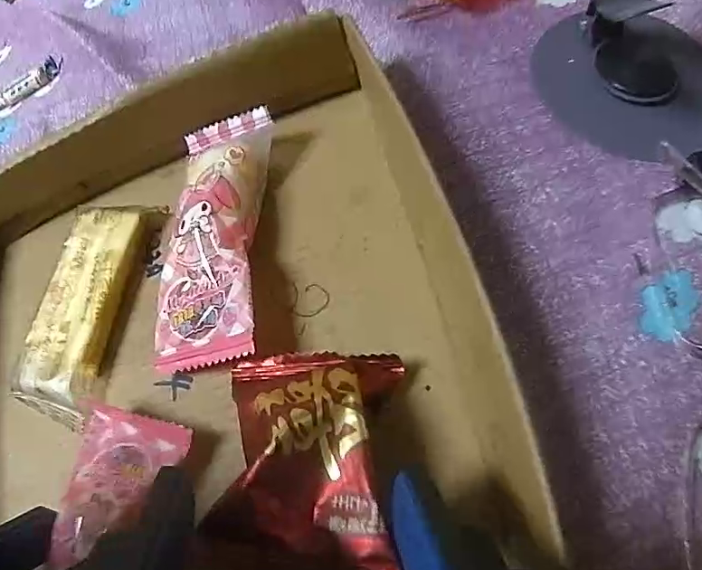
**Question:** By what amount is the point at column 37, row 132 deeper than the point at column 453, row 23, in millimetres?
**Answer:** Around 47 mm.

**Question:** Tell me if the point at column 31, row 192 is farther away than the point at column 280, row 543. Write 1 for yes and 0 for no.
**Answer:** 1

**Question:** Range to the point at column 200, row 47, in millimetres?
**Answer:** Around 253 mm.

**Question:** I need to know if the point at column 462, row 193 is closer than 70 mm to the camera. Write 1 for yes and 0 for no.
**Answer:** 0

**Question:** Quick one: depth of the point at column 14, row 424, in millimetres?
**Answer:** Around 189 mm.

